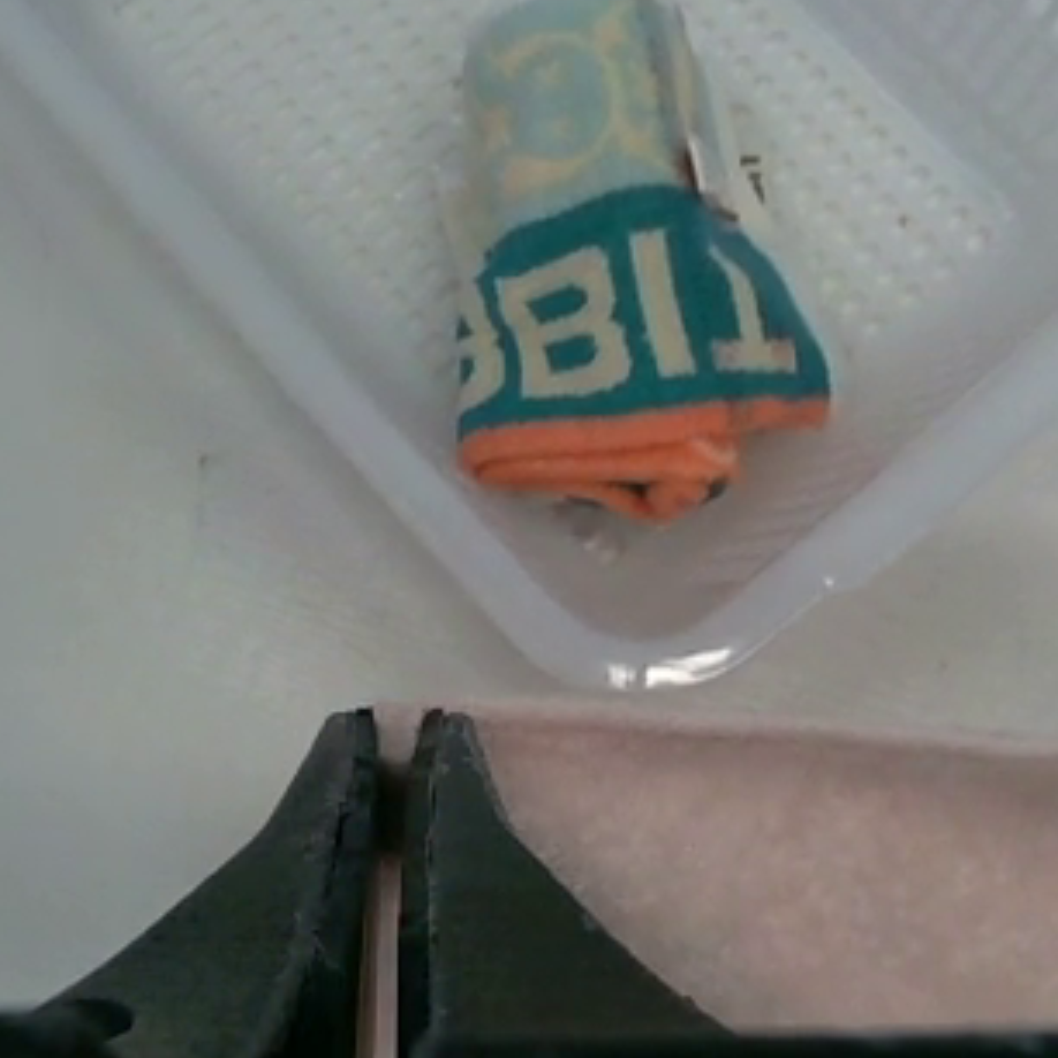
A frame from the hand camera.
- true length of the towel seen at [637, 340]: 14 centimetres.
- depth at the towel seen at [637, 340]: 35 centimetres.
